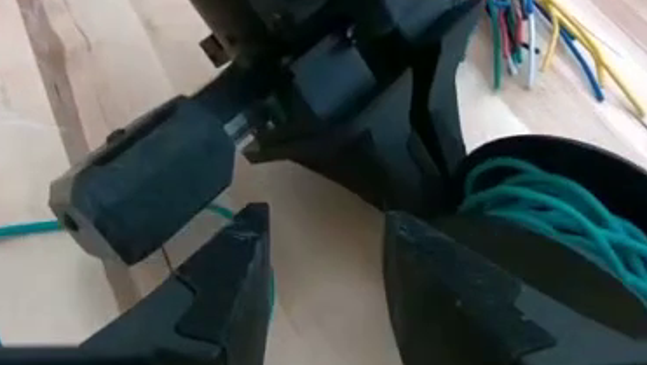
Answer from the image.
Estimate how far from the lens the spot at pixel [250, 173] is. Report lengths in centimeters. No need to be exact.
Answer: It's about 20 centimeters away.
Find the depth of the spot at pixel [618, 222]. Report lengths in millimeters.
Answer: About 148 millimeters from the camera.
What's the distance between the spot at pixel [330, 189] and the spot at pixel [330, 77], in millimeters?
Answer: 63 millimeters or so.
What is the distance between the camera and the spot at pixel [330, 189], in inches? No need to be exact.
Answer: The depth is 8 inches.
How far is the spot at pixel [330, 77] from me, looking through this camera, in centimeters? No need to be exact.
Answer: The spot at pixel [330, 77] sits about 14 centimeters away.
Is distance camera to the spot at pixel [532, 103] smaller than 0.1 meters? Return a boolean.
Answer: false
